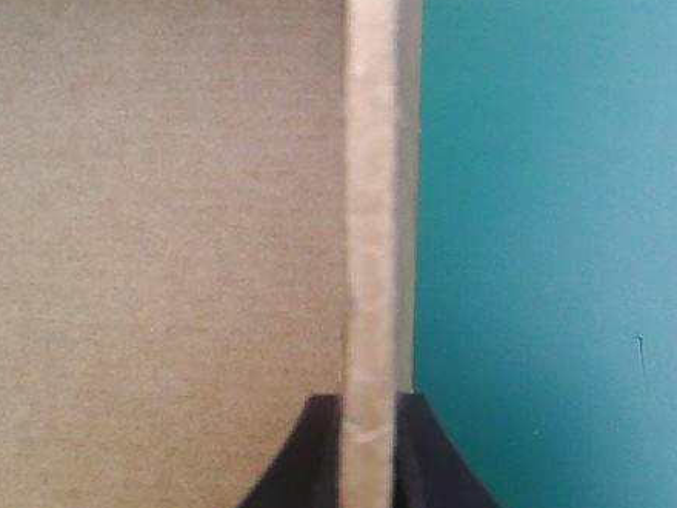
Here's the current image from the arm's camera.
### How far from the camera would you say the surface at column 5, row 441 is?
19.5cm

### How far from the camera would you say the surface at column 63, row 6 is?
18.3cm

### How far from the camera would you say the surface at column 473, row 428 is?
36.4cm

### How far from the camera would you say the surface at column 176, row 302 is?
18.6cm

### How far from the camera would you say the surface at column 633, row 65 is?
39.9cm

### How far from the camera would you say the surface at column 305, row 240 is?
18.1cm

### Find the depth of the surface at column 643, row 279.
35.9cm

### How far does the surface at column 5, row 441 sit from the surface at column 305, row 240?
9.2cm

